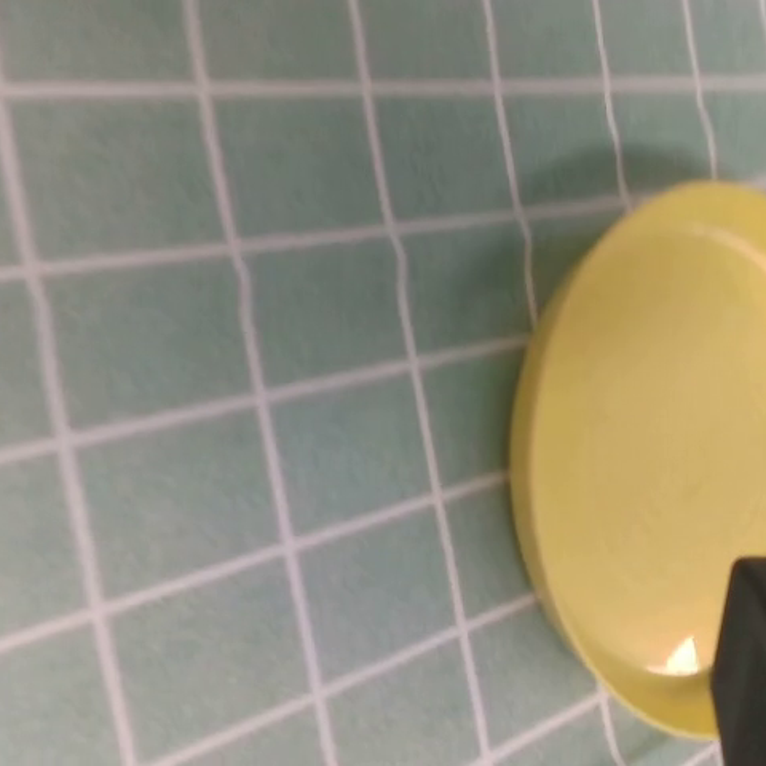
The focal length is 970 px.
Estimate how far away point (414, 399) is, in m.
0.29
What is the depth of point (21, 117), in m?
0.24
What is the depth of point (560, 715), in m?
0.31
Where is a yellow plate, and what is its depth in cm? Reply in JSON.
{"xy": [666, 449], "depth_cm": 34.7}
